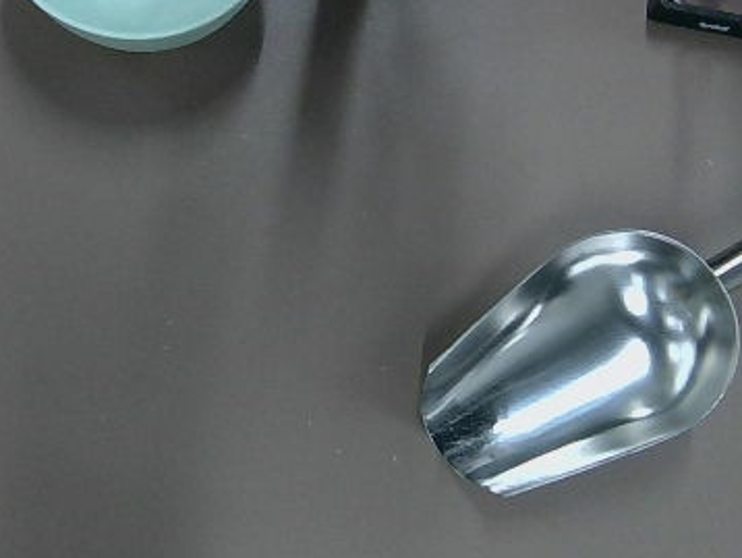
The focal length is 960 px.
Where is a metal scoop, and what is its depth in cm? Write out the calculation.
Location: (606, 357)
Edge pixels: (630, 230), (700, 419)
Size in pixels = √((700 − 630)² + (419 − 230)²) = 202 px
True size ≈ 9.2 cm
Depth = focal length × true size / size in pixels = 960 × 9.2 / 202 = 43.7 cm
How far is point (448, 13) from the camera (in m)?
0.510
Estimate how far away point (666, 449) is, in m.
0.468
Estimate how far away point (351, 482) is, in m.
0.456
